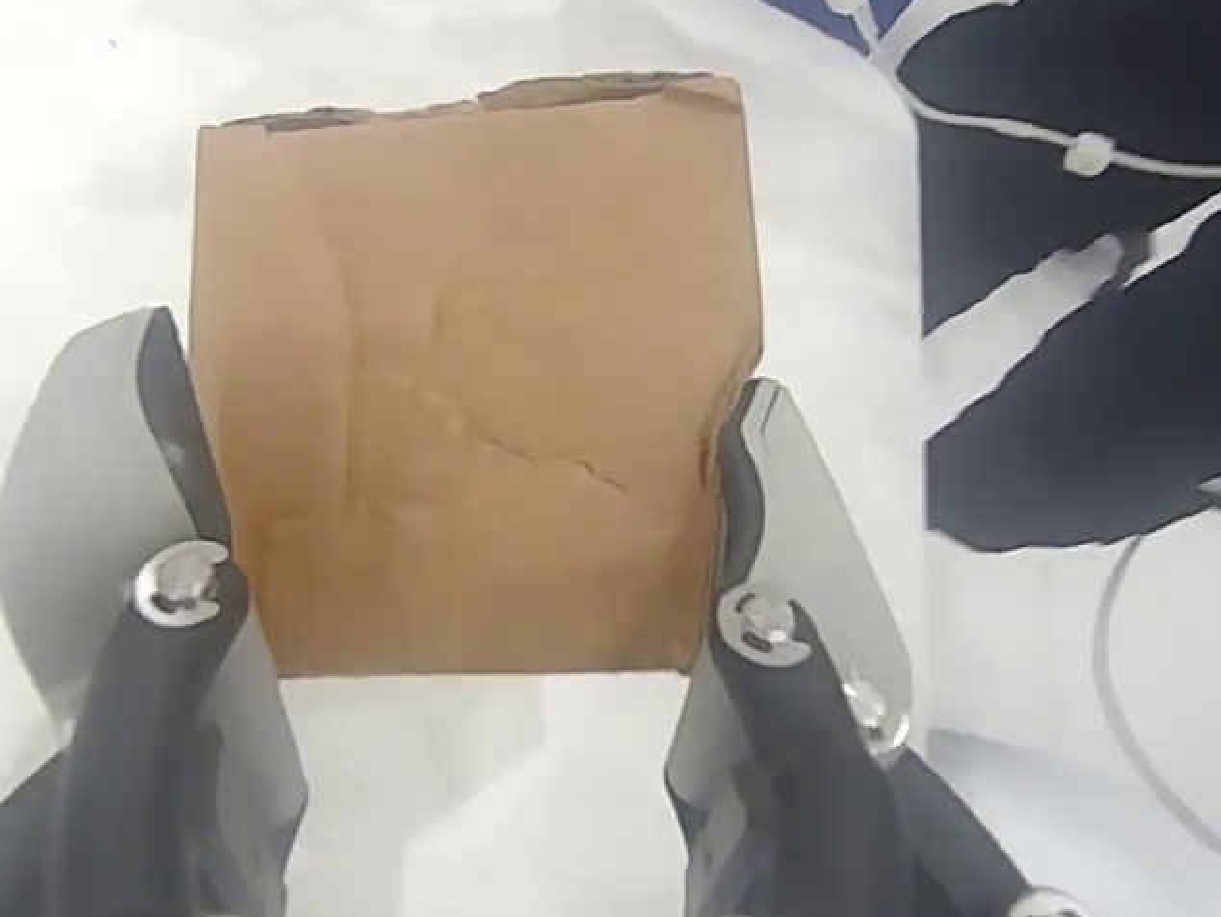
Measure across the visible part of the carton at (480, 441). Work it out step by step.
Real size ≈ 8.0 cm
Endpoints: (463, 102), (493, 674)
Size in the image = √((493 − 463)² + (674 − 102)²) = 573 px
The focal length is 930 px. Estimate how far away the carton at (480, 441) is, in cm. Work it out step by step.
Depth = focal length × real size ÷ size in the image = 930 × 8.0 ÷ 573 = 13.0 cm
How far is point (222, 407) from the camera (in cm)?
13.0
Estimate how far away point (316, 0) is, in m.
0.370
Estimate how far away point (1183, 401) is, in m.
0.646
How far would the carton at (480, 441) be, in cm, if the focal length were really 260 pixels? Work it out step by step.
Depth = focal length × real size ÷ size in the image = 260 × 8.0 ÷ 573 = 3.6 cm
